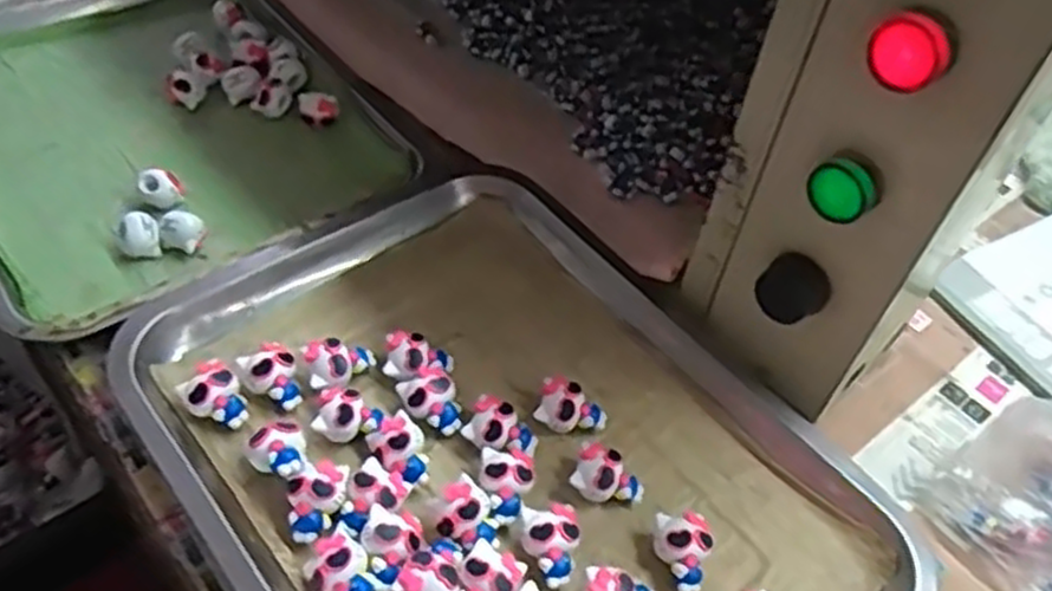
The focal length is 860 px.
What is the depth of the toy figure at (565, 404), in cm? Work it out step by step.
Endpoints: (532, 415), (606, 415)
Actual size ≈ 3.8 cm
Apparent size = 606 − 532 = 74 px
Distance = focal length × actual size ÷ apparent size = 860 × 3.8 ÷ 74 = 44.2 cm
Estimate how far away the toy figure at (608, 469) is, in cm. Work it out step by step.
Endpoints: (569, 483), (641, 483)
Actual size ≈ 3.5 cm
Apparent size = 641 − 569 = 72 px
Distance = focal length × actual size ÷ apparent size = 860 × 3.5 ÷ 72 = 41.8 cm
